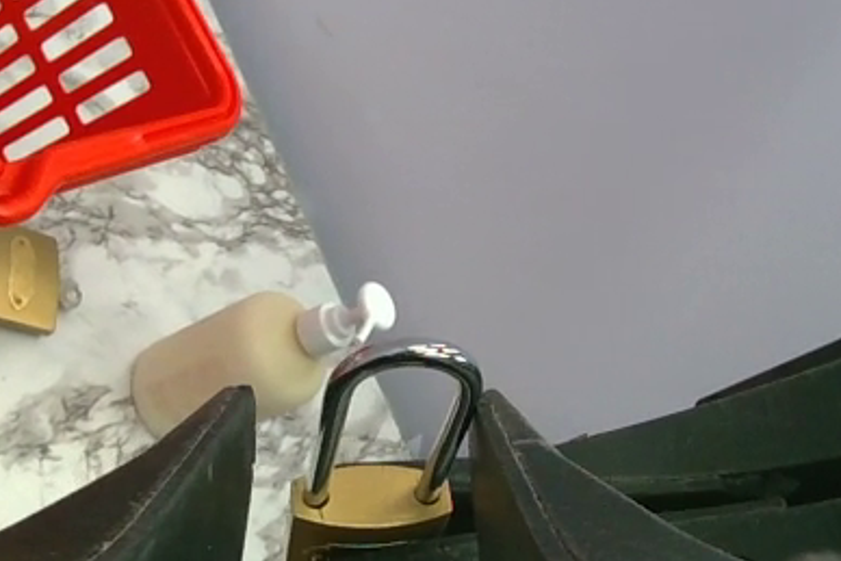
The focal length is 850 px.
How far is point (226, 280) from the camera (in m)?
0.687
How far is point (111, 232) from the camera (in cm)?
60.5
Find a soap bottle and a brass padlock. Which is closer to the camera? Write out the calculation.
Soap bottle: pixel (267, 345), depth ≈ 51.3 cm
Brass padlock: pixel (358, 503), depth ≈ 15.7 cm
Comparison: 15.7 < 51.3
Answer: brass padlock
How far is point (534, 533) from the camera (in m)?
0.086
